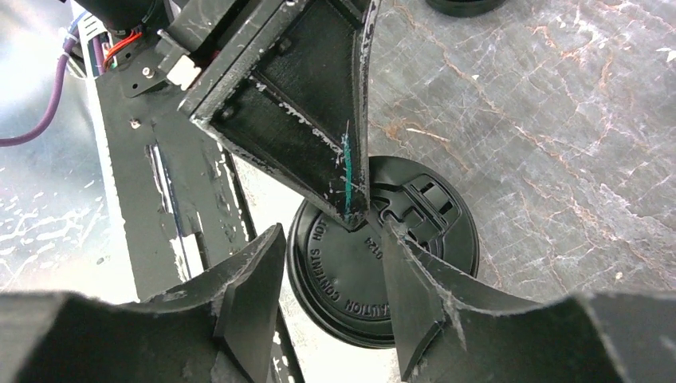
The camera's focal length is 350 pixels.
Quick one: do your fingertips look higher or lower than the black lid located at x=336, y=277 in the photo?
higher
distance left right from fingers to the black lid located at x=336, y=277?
0.2 cm right
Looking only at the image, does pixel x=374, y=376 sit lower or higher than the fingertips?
lower
